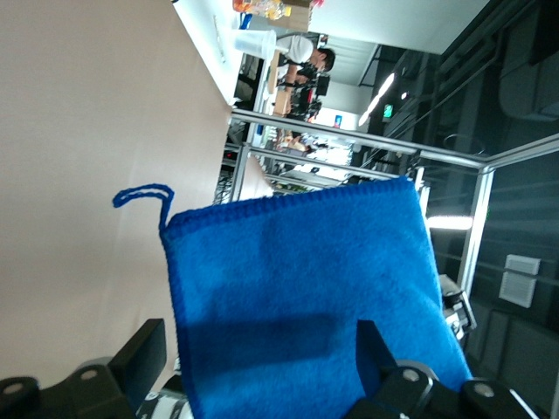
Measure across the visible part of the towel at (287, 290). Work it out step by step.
Real size ~ 13.2 cm
Edge pixels: (175, 317), (433, 256)
Apparent size = sqrt((433 - 175)**2 + (317 - 256)**2) = 265 px
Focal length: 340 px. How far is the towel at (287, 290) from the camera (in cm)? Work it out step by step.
Distance = focal length * real size / apparent size = 340 * 13.2 / 265 = 16.9 cm
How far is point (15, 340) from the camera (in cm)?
51.3
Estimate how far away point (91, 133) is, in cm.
59.1
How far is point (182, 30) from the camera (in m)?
0.864
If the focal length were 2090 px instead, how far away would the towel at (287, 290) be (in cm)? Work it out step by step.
Distance = focal length * real size / apparent size = 2090 * 13.2 / 265 = 104.1 cm
